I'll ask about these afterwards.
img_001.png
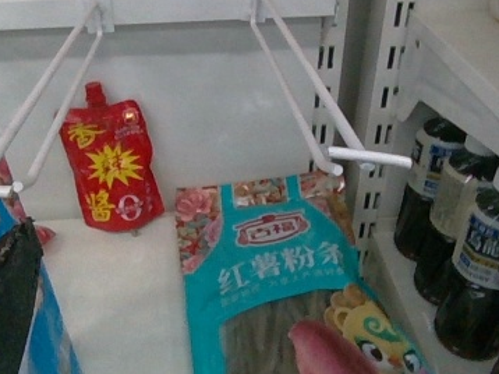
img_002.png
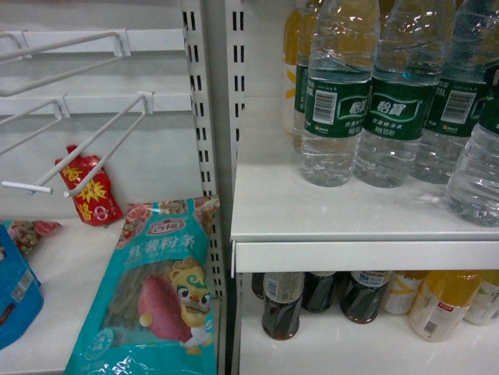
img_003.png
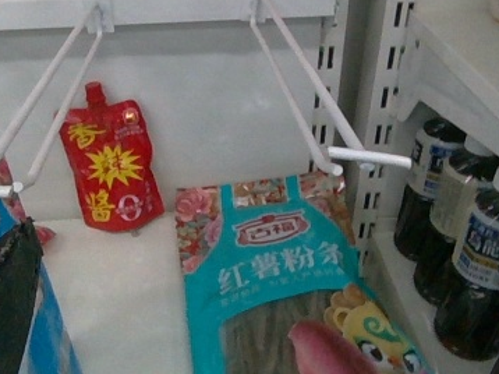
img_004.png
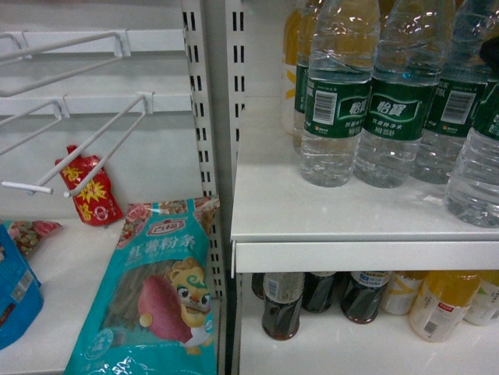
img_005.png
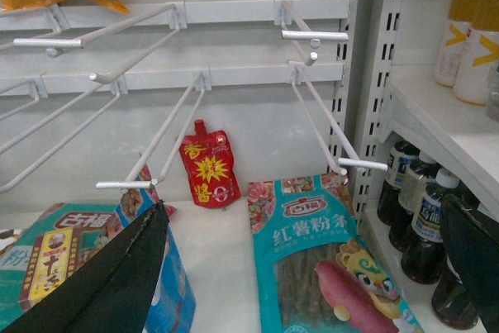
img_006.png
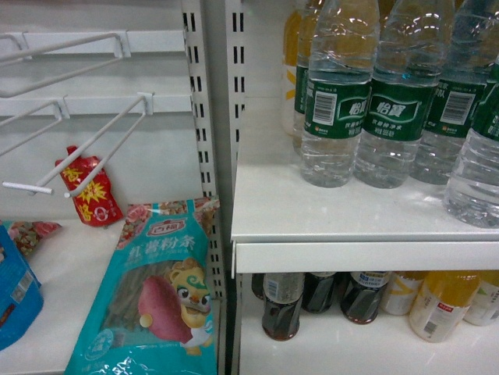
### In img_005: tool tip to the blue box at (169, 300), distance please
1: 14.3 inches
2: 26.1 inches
1

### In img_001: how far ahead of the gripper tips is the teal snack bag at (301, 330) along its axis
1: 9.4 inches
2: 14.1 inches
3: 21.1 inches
1

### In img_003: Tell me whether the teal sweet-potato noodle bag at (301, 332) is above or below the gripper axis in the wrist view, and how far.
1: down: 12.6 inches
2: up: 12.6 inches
1

